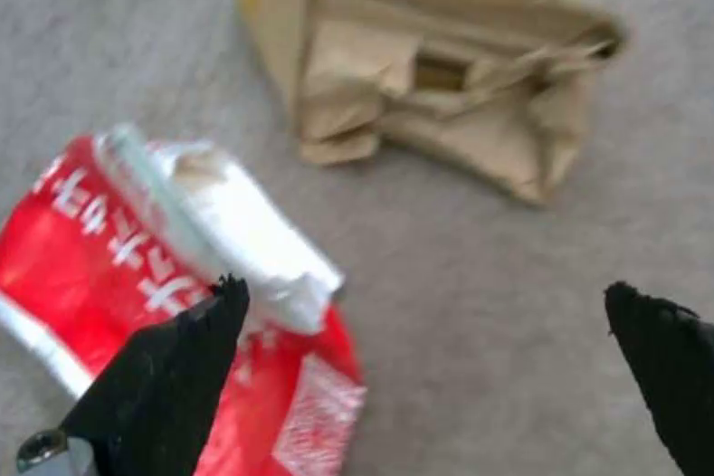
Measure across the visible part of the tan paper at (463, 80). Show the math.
Real size ≈ 15.4 cm
Edges: (256, 42), (588, 104)
Size in pixels = sqrt((588 - 256)^2 + (104 - 42)^2) = 338 px
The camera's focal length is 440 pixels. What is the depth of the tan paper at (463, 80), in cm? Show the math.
Depth = focal length * real size / size in pixels = 440 * 15.4 / 338 = 20.0 cm
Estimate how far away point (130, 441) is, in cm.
6.8
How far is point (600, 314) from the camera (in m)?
0.207
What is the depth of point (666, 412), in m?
0.100
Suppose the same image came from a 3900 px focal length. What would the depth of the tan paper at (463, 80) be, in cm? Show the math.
Depth = focal length * real size / size in pixels = 3900 * 15.4 / 338 = 177.7 cm
